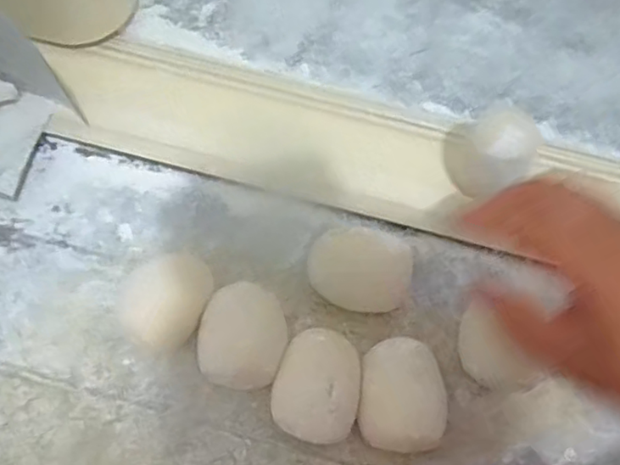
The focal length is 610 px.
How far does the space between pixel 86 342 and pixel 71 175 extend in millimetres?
117

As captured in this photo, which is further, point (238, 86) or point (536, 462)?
point (238, 86)

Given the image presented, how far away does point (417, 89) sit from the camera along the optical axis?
0.450 metres

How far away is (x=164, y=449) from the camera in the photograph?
381 millimetres

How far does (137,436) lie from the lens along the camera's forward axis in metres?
0.383

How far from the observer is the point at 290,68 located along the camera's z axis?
45.7cm

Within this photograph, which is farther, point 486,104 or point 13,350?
point 486,104

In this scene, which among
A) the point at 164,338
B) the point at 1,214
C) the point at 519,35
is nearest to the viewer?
the point at 164,338

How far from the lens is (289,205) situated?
0.422 m

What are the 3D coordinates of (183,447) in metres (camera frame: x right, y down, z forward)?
(-0.078, 0.133, 0.381)

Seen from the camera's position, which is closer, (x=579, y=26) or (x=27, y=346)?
(x=27, y=346)

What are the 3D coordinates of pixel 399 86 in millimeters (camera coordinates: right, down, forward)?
(65, -107, 450)

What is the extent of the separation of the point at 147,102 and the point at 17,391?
0.211 meters

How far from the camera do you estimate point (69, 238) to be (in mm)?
418

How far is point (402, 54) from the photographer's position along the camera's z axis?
1.504ft

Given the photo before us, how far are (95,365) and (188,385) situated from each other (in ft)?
0.201

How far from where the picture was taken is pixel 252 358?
1.183 ft

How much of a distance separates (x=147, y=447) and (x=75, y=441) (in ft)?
0.146

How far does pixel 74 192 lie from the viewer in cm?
42.7

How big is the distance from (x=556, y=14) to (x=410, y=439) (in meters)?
0.339

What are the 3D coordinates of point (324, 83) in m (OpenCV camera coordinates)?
(0.011, -0.110, 0.452)

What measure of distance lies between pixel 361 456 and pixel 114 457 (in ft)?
0.499

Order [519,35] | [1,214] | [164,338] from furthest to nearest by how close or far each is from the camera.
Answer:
[519,35] → [1,214] → [164,338]
